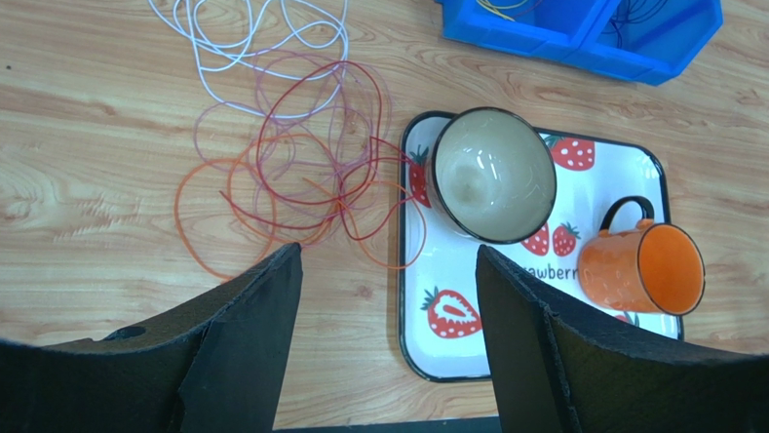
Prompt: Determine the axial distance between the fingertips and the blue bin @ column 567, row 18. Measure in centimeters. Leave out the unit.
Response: 38.1

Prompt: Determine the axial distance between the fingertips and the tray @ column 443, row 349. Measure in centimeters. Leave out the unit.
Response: 6.9

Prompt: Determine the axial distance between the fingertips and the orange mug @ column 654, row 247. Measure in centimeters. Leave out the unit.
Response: 16.2

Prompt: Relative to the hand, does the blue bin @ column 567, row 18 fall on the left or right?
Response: right

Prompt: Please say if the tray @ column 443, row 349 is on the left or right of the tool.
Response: right

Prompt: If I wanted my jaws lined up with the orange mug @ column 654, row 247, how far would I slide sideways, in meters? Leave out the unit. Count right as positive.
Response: +0.272

